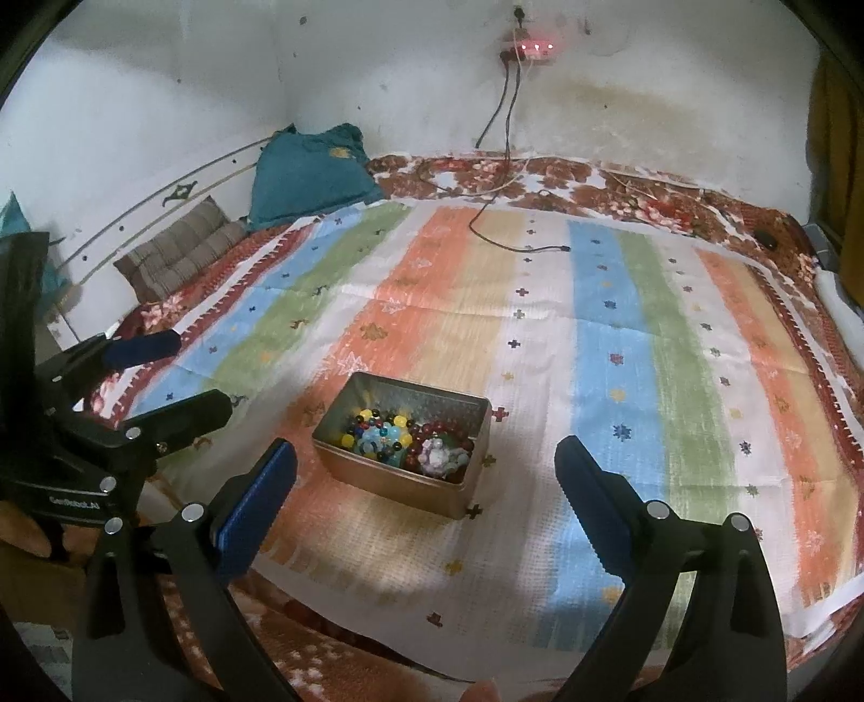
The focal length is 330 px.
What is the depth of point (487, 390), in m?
0.377
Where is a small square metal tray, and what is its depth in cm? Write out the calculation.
Location: (421, 403)
Edge pixels: (383, 496), (417, 384)
Size in the image = √((417 - 383)² + (496 - 384)²) = 117 px
Actual size ≈ 11.0 cm
Depth = focal length · actual size / size in the image = 330 · 11.0 / 117 = 31.0 cm
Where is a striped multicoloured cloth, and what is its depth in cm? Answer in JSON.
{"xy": [652, 344], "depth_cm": 39.4}
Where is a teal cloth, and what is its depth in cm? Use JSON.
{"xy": [304, 174], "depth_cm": 87.1}
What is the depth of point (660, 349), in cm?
38.7
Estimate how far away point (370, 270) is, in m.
0.585
